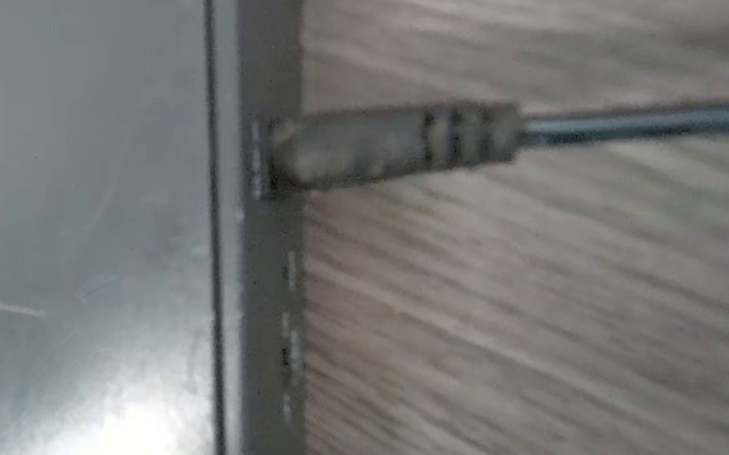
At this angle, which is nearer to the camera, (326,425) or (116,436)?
(116,436)

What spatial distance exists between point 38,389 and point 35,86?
3.9 cm

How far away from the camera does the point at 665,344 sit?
0.085 m

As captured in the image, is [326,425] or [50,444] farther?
[326,425]

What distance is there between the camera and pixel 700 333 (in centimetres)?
8.4

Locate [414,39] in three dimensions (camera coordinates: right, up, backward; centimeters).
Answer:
(0.5, 2.2, -8.8)

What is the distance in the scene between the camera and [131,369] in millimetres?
70

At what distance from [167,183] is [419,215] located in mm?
36

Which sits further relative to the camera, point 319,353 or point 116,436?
point 319,353

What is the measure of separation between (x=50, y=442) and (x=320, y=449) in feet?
0.134

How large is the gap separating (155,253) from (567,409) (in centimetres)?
5.5

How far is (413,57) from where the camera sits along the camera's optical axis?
88mm

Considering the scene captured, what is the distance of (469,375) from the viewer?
89mm

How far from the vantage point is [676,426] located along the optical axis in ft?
0.279

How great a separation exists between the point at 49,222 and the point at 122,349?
0.062 ft

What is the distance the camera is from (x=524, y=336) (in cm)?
8.7

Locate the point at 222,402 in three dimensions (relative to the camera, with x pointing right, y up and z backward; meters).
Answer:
(-0.016, -0.019, -0.068)

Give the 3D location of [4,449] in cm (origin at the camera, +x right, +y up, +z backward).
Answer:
(-5.1, -3.0, -7.4)

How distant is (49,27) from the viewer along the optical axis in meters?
0.070

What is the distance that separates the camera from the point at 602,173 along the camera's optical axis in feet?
0.279
